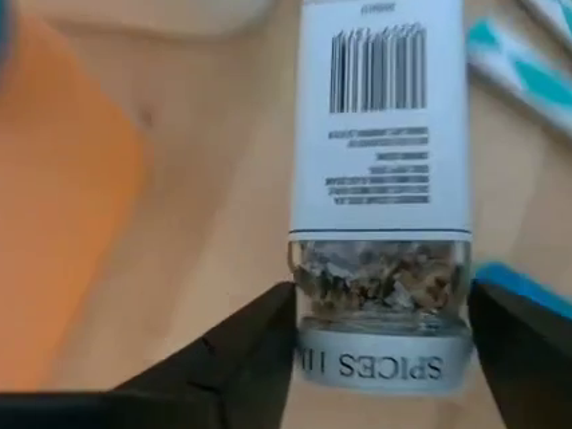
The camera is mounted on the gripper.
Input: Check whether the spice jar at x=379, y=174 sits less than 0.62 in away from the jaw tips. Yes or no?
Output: No
